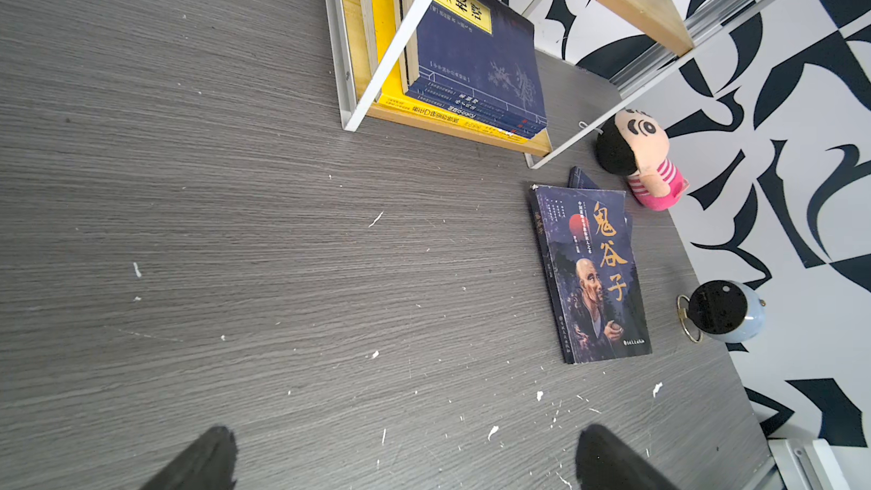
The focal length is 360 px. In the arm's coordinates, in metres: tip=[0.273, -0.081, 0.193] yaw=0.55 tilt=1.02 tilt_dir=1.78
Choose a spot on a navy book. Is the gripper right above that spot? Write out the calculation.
Navy book: pixel (474, 53)
Going straight down, the gripper lands at: (266, 441)
Error right in the image ≈ 0.138 m
Error up in the image ≈ 0.338 m
Image right, in the arm's axes = (cos(yaw), sin(yaw)) = (cos(0.55), sin(0.55)) = (0.853, 0.523)
Image up, in the arm's axes = (-sin(yaw), cos(yaw)) = (-0.523, 0.853)
Move = error right * image right + error up * image up = 0.138 * (0.853, 0.523) + 0.338 * (-0.523, 0.853) = (-0.059, 0.360) m
Target = tip + move = (0.273, -0.081) + (-0.059, 0.360) = (0.214, 0.279) m
Length of the move = sqrt((-0.059)^2 + 0.360^2) = 0.365 m
Lined up (within 0.02 m)? 0.365 >= 0.02, so no
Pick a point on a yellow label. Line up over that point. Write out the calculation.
Yellow label: pixel (471, 5)
Going straight down, the gripper lands at: (266, 441)
Error right in the image ≈ 0.130 m
Error up in the image ≈ 0.392 m
Image right, in the arm's axes = (cos(yaw), sin(yaw)) = (cos(0.55), sin(0.55)) = (0.853, 0.523)
Image up, in the arm's axes = (-sin(yaw), cos(yaw)) = (-0.523, 0.853)
Move = error right * image right + error up * image up = 0.130 * (0.853, 0.523) + 0.392 * (-0.523, 0.853) = (-0.094, 0.402) m
Target = tip + move = (0.273, -0.081) + (-0.094, 0.402) = (0.179, 0.321) m
Length of the move = sqrt((-0.094)^2 + 0.402^2) = 0.413 m
Already lined up (within 0.02 m)? 0.413 >= 0.02, so no
